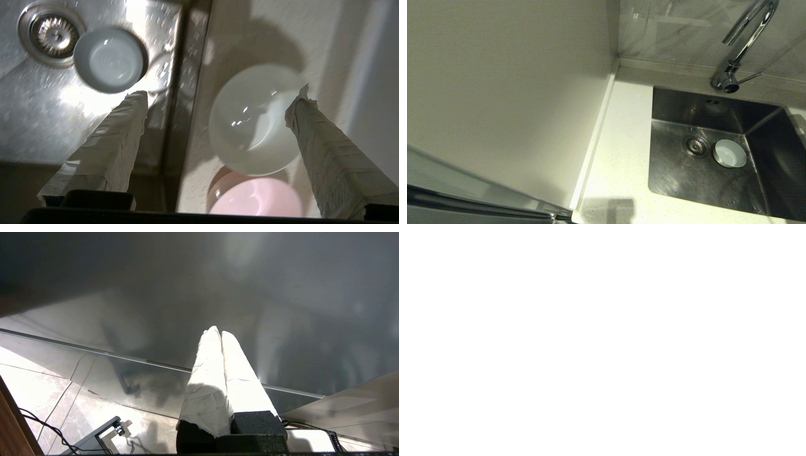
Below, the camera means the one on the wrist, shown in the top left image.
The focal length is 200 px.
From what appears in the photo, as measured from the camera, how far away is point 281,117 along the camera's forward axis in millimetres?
285
